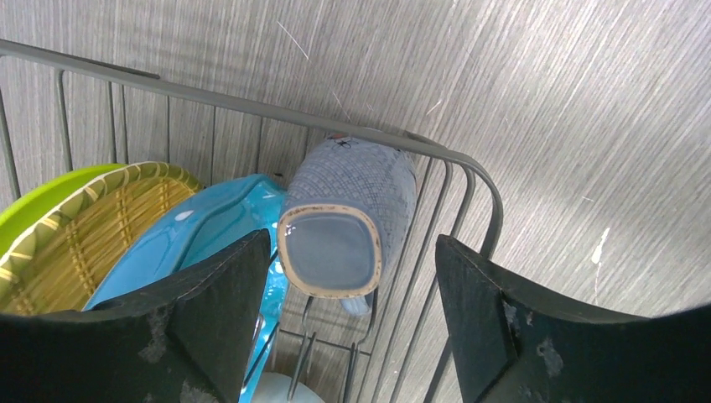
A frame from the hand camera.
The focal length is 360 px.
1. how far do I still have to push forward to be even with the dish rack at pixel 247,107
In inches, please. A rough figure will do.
5 inches
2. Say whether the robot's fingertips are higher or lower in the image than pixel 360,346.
higher
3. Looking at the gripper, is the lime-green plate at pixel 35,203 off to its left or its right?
left
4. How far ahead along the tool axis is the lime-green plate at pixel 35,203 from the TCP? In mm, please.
22 millimetres
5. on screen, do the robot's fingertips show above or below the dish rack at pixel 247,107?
below
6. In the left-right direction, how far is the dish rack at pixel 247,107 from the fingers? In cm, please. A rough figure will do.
left 7 centimetres
